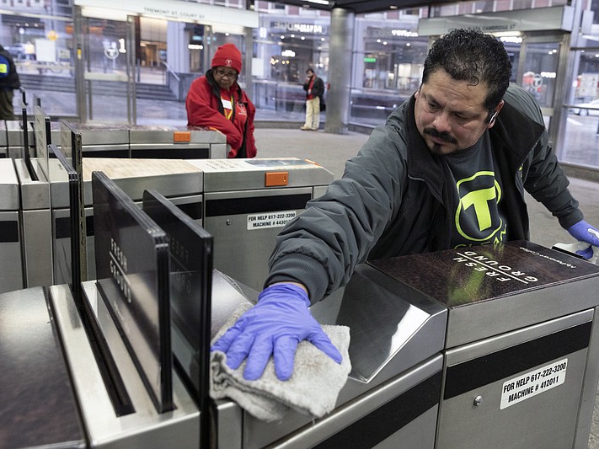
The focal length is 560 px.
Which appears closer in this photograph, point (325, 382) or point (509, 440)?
point (325, 382)

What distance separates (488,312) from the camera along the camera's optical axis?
3.49 ft

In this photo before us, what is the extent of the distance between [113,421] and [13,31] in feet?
36.0

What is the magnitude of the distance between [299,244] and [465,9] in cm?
1036

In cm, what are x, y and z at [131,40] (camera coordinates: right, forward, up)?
(-304, 1024, 333)

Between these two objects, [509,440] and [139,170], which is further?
[139,170]

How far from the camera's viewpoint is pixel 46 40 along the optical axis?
9.97 meters

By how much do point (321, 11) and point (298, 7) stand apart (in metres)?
1.42

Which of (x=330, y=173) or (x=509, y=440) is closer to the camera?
(x=509, y=440)

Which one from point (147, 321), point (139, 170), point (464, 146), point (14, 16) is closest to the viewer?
point (147, 321)

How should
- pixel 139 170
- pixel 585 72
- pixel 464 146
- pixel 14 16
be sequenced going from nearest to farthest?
pixel 464 146
pixel 139 170
pixel 585 72
pixel 14 16

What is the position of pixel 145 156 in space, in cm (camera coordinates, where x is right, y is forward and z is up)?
(-103, 378, 45)

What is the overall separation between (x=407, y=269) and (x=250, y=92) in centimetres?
1119

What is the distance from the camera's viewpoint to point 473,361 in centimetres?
109

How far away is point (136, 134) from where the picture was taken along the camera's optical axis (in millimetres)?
3672

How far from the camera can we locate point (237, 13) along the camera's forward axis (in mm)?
11021

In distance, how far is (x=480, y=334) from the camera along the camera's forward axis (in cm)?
108

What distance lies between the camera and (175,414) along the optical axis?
0.70m

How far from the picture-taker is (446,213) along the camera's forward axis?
57.0 inches

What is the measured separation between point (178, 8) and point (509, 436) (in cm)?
1052

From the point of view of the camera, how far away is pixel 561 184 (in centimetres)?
193

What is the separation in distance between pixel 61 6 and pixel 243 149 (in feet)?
24.6

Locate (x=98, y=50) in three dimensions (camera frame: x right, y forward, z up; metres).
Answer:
(-3.55, 10.08, 3.08)
